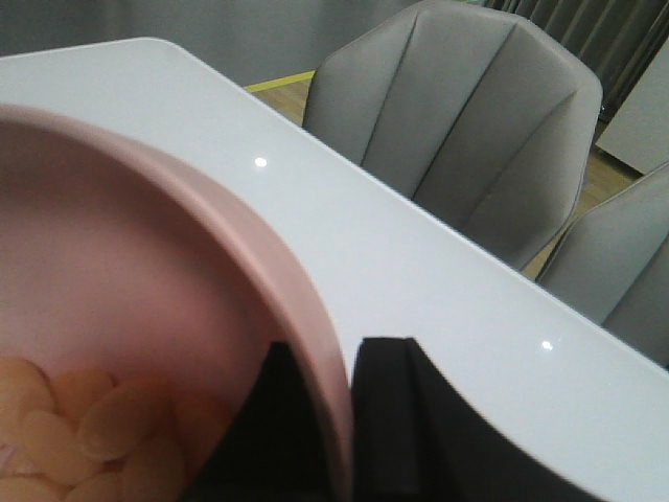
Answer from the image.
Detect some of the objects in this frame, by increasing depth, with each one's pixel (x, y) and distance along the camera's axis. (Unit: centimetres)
- orange oval pill: [155, 471]; 14.1 cm
- orange oval pill: [49, 440]; 14.2 cm
- orange oval pill: [113, 426]; 14.3 cm
- orange oval pill: [202, 420]; 14.6 cm
- orange oval pill: [19, 397]; 14.6 cm
- orange oval pill: [10, 368]; 14.8 cm
- orange oval pill: [74, 392]; 14.9 cm
- gray upholstered chair: [610, 266]; 69.8 cm
- gray upholstered chair: [478, 117]; 81.7 cm

